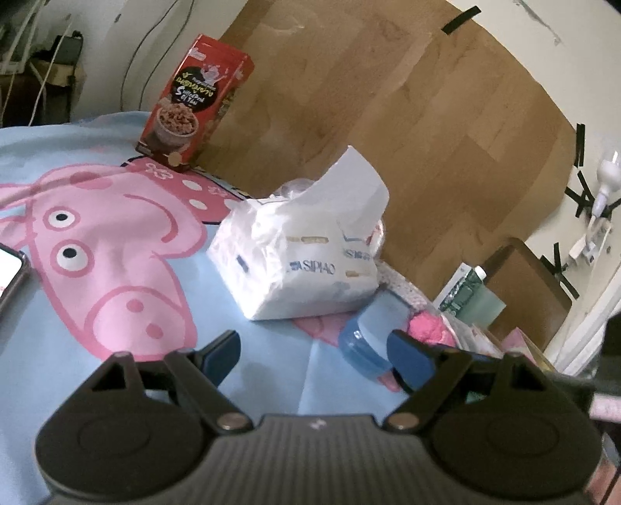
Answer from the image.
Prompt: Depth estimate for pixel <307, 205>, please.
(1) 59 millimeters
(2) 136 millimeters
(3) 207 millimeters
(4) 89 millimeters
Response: (3)

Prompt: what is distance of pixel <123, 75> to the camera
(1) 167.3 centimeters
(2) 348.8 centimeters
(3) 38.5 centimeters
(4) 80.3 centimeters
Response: (3)

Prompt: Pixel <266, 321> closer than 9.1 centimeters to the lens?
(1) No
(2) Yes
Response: (1)

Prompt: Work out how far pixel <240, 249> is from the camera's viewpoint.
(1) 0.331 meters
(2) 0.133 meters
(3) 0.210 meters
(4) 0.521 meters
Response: (3)

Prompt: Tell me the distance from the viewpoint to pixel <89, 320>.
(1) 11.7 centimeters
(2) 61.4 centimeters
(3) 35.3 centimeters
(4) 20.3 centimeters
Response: (1)

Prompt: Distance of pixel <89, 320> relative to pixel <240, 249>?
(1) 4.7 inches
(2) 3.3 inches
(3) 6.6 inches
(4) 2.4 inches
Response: (1)

